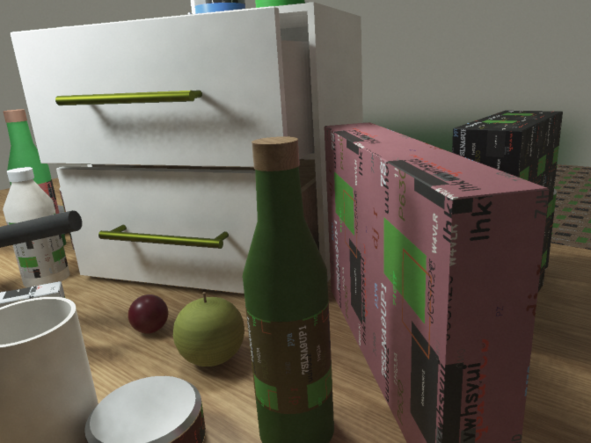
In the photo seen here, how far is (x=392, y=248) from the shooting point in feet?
1.124

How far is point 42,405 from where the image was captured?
1.121 ft

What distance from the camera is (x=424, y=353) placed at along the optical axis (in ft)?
0.991

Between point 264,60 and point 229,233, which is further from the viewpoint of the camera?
point 229,233

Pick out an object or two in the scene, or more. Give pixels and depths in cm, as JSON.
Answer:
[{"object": "mug", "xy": [27, 372], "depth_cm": 33.1}, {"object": "box", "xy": [435, 279], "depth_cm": 27.1}, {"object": "ball", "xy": [148, 314], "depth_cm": 51.5}, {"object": "bottle", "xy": [287, 306], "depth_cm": 31.3}]

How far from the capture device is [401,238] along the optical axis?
1.056ft

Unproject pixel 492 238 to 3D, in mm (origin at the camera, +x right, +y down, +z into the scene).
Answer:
(105, 9, 250)

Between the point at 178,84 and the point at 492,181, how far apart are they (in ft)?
1.181

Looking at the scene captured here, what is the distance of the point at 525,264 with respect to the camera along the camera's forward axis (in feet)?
0.847

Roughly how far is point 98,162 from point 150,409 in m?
0.330

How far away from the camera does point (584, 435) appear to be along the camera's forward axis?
1.157ft

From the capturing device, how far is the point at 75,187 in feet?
2.078

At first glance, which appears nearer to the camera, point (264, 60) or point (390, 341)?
point (390, 341)

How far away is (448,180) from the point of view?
0.273 m

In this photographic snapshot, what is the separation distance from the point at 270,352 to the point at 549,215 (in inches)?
15.39

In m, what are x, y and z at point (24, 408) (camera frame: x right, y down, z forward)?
(-0.189, 0.130, 0.337)

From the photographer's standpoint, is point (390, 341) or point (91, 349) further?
point (91, 349)

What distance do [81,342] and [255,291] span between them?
15.4cm
